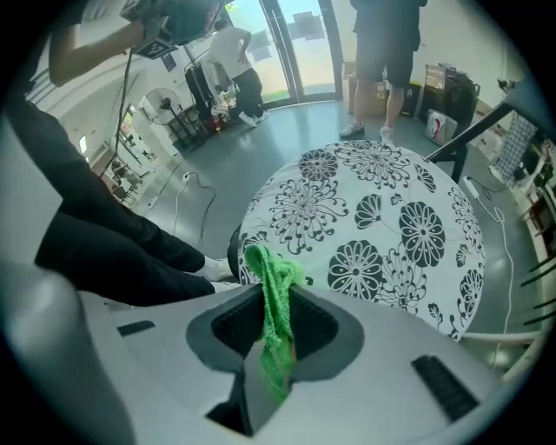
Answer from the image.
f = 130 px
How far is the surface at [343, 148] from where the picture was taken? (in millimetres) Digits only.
239

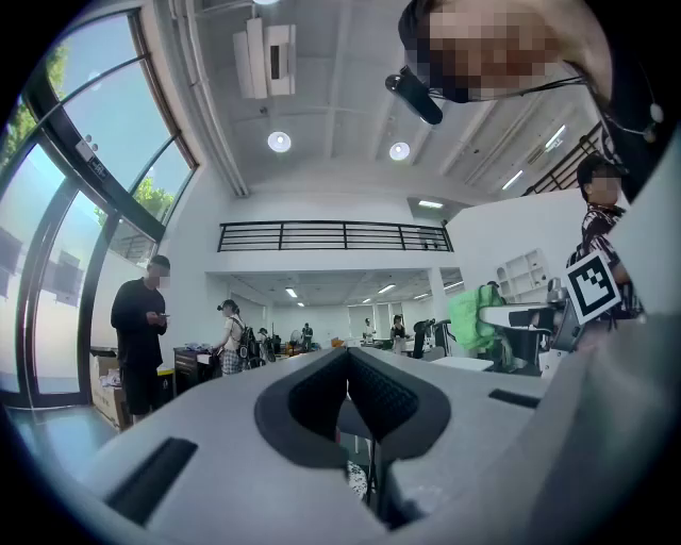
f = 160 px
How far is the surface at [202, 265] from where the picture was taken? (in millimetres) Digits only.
2664

